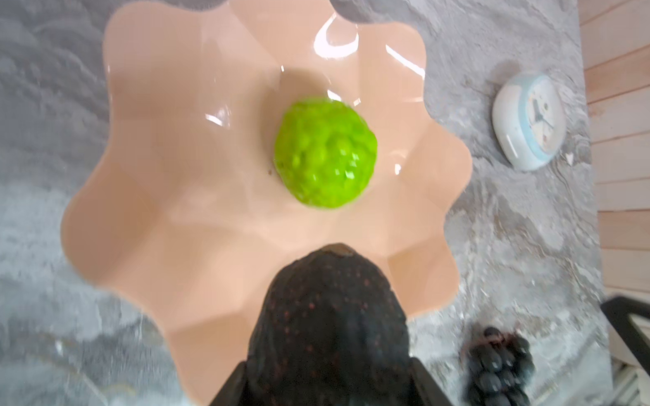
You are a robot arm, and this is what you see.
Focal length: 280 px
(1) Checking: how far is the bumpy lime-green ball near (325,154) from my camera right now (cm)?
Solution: 16.0 cm
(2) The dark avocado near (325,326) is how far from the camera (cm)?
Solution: 7.4 cm
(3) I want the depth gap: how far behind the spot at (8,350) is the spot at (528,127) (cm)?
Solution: 15.4 cm
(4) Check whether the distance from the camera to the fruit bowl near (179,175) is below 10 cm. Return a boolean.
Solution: False
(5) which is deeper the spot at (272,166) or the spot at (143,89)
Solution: The spot at (272,166)
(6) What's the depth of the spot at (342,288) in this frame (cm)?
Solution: 7.9 cm
